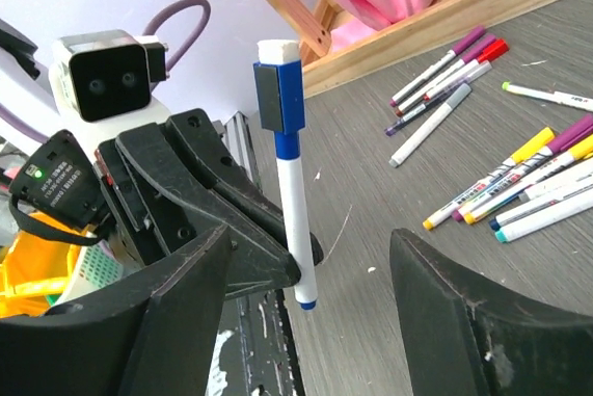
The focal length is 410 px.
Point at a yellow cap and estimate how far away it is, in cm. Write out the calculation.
Pixel: (545, 134)
Edge pixels: (514, 160), (552, 131)
Size in the image = √((552 − 514)² + (160 − 131)²) = 48 px
True size ≈ 3.9 cm
Distance = focal length × true size / size in the image = 410 × 3.9 / 48 = 33.3 cm
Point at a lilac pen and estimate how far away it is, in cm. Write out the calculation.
Pixel: (479, 30)
Edge pixels: (391, 103), (483, 28)
Size in the image = √((483 − 391)² + (103 − 28)²) = 119 px
True size ≈ 13.9 cm
Distance = focal length × true size / size in the image = 410 × 13.9 / 119 = 47.9 cm
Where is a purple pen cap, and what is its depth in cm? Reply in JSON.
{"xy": [585, 126], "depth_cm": 33.4}
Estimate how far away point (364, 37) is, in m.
0.585
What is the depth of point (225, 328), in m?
0.523
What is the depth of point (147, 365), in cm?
7.7
